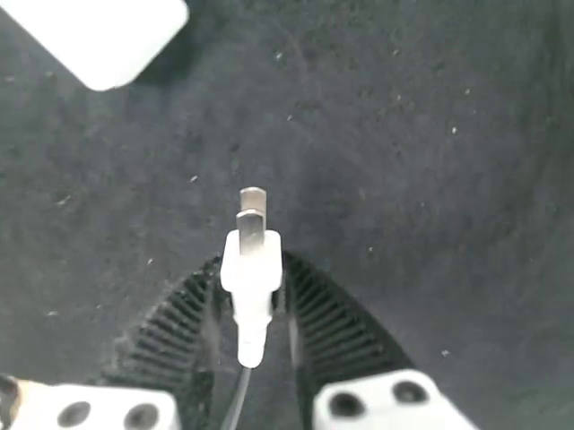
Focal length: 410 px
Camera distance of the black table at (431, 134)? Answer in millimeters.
Roughly 130 mm.
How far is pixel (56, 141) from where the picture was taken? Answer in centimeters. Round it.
It's roughly 12 cm from the lens.
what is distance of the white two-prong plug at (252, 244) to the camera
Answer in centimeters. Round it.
About 12 cm from the camera.
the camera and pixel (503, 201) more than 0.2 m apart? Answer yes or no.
no
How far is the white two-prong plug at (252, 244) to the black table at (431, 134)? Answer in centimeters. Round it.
My estimate is 7 cm.
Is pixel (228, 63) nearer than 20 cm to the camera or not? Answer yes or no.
yes
